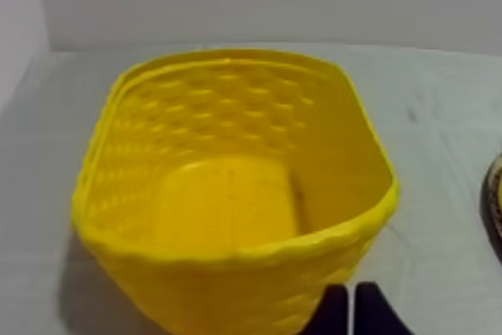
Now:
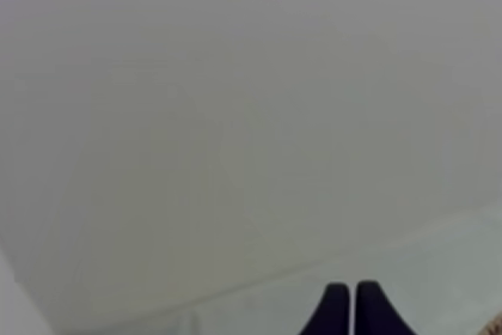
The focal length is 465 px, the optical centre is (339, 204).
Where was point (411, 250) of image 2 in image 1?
[456, 63]
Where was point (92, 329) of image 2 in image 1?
[88, 44]
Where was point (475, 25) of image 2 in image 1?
out of view
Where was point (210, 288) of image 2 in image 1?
[232, 30]
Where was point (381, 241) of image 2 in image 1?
[427, 47]
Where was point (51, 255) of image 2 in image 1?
out of view
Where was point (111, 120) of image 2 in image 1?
out of view
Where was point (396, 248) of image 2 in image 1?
[440, 56]
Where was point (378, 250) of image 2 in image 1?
[421, 52]
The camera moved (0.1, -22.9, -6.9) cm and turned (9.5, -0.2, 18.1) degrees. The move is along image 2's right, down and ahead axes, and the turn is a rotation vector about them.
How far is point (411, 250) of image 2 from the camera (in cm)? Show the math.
Match in image 1: (456, 63)
Lens distortion: too large to triangulate
Depth by eye ≈ 77.2 cm
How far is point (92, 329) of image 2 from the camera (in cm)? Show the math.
Match in image 1: (88, 44)
Lens distortion: too large to triangulate
Depth by eye ≈ 69.6 cm
